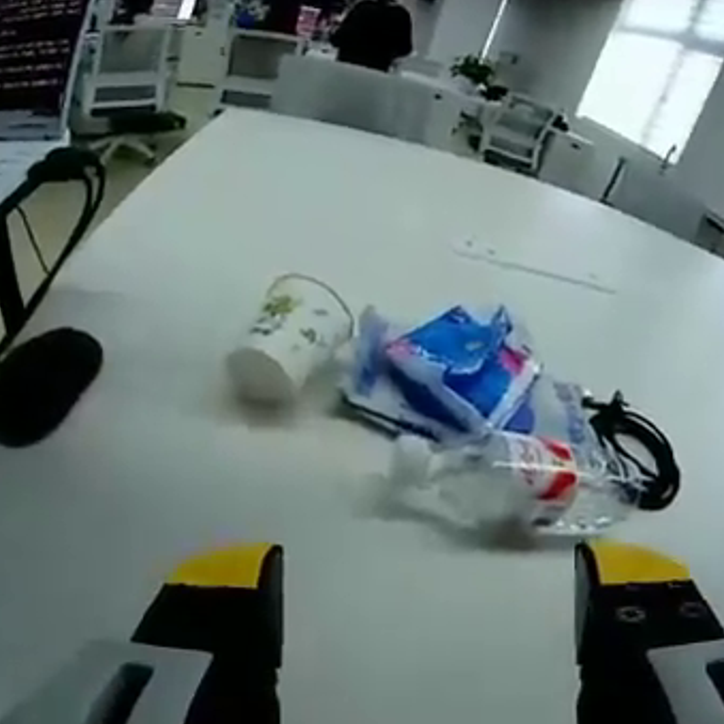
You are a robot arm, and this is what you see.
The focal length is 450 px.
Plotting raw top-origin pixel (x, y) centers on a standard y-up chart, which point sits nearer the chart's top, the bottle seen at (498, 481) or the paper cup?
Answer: the bottle
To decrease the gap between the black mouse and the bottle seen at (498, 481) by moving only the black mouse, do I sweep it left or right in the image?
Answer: right
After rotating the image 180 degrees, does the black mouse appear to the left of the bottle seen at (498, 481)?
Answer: no
